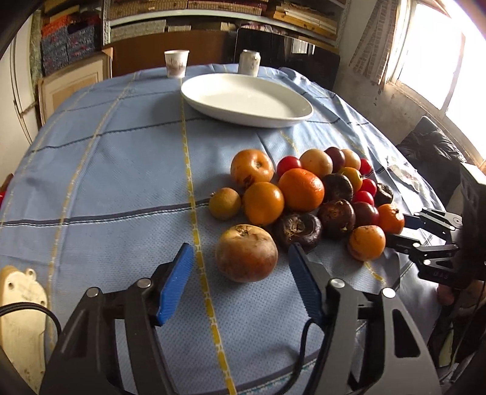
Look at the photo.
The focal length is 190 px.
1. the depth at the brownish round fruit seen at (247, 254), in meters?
Approx. 0.114 meters
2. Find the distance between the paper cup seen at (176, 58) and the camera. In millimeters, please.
Approx. 384 millimeters
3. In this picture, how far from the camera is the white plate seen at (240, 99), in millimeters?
Approx. 352 millimeters
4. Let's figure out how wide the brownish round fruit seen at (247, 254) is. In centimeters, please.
Approx. 4.2 centimeters
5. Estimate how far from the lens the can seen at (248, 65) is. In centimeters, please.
Approx. 47.0 centimeters
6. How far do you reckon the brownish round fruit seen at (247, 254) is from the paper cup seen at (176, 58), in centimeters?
Approx. 53.6 centimeters
